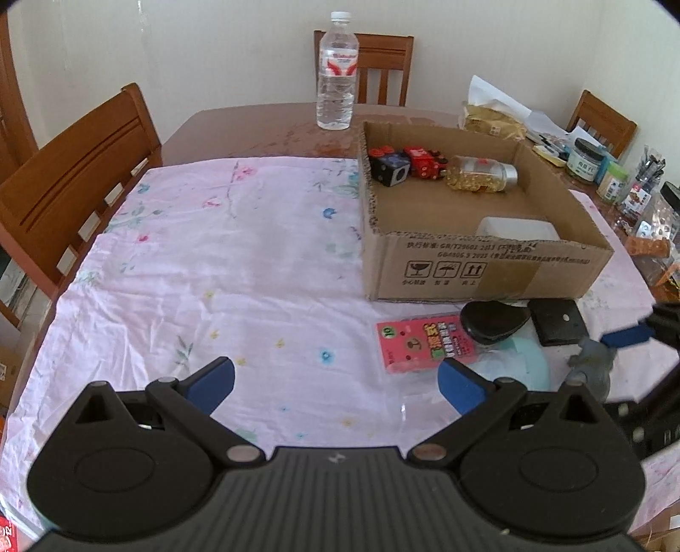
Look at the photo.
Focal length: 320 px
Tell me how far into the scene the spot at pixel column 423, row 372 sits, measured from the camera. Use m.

The camera is 0.226 m from the spot at pixel column 423, row 372.

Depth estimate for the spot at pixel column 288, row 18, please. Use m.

The camera is 0.885 m from the spot at pixel column 288, row 18.

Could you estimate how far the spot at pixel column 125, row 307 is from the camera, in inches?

It's 9.9 in away.

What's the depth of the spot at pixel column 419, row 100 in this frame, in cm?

About 117.2 cm from the camera.

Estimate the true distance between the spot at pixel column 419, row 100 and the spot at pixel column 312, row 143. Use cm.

That's roughly 98.7 cm.

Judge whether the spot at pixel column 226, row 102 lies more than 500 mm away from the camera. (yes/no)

yes

